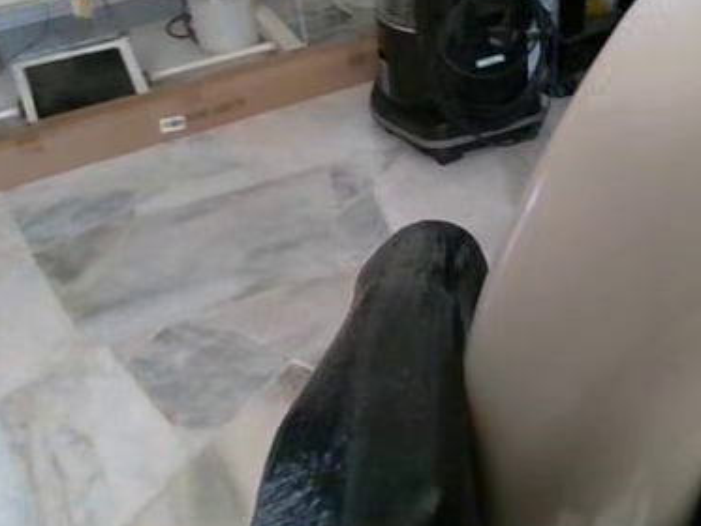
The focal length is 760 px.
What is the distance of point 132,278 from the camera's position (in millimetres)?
1250

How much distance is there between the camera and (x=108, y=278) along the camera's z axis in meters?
1.256

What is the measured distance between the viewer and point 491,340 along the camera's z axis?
62mm

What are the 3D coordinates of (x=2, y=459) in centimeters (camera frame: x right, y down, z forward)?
(-43.3, 24.5, 101.0)

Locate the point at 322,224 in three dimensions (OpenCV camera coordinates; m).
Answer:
(-0.047, -0.067, 1.305)

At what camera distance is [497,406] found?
63mm

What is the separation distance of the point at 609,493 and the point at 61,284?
1.286 meters

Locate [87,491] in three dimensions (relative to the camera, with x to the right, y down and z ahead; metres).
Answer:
(-0.314, 0.274, 0.960)

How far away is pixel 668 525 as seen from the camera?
0.210ft

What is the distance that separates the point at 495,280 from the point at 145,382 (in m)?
1.071

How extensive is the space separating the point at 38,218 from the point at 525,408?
145.6 cm

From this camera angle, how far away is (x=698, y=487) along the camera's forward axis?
0.062 m

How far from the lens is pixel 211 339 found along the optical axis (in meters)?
1.130

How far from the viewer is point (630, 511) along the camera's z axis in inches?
2.46

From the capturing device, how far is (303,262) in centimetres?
123.8

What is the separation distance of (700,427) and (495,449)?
17 mm

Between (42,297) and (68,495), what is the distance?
385 millimetres

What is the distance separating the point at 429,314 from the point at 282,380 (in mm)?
1005
